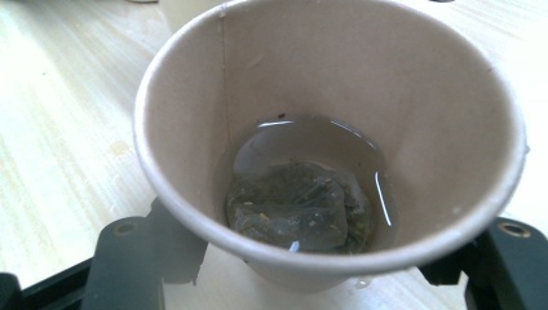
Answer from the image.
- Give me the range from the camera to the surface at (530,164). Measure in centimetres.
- Approximately 17.9 centimetres
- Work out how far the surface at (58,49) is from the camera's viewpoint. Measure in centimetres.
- Approximately 24.3 centimetres
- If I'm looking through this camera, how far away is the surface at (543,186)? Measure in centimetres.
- Approximately 16.9 centimetres
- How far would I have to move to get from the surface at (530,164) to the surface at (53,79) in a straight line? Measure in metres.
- Approximately 0.348 metres
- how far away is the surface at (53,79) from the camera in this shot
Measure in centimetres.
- Approximately 22.1 centimetres
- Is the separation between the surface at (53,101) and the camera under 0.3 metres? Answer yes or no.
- Yes
